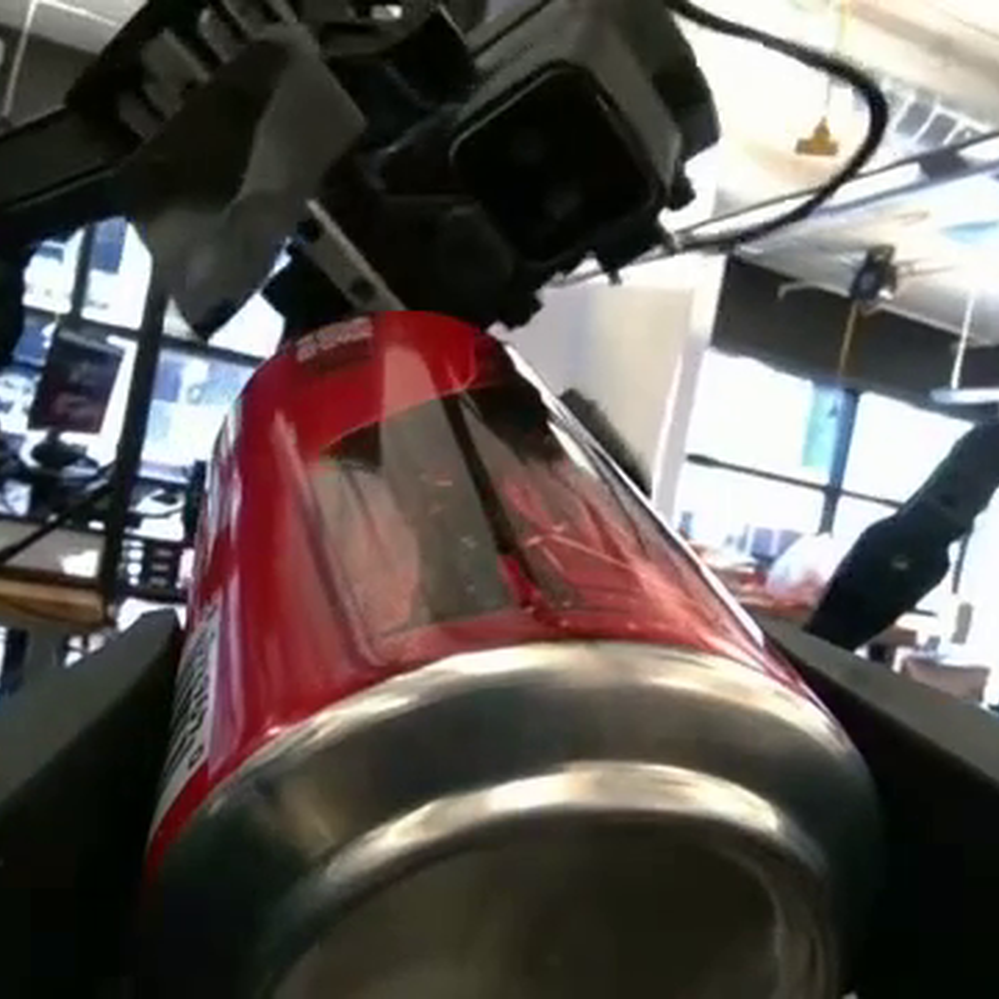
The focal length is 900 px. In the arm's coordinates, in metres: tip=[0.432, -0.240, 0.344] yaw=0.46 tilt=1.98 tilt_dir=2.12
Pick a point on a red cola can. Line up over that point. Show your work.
Red cola can: at (517, 792)
Going straight down, the gripper lands at: (478, 661)
Offset right in the picture ≈ -0.002 m
Offset up in the picture ≈ -0.048 m
Picture right, in the arm's axes = (cos(yaw), sin(yaw)) = (cos(0.46), sin(0.46)) = (0.896, 0.444)
Picture up, in the arm's axes = (-sin(yaw), cos(yaw)) = (-0.444, 0.896)
Move = offset right · picture right + offset up · picture up = -0.002 · (0.896, 0.444) + (-0.048) · (-0.444, 0.896) = (0.020, -0.044) m
New position = tip + move = (0.432, -0.240) + (0.020, -0.044) = (0.452, -0.284) m
Length of the move = √(0.020² + (-0.044)²) = 0.048 m
Lined up to begin with (within 0.02 m)? 0.048 ≥ 0.02, so no
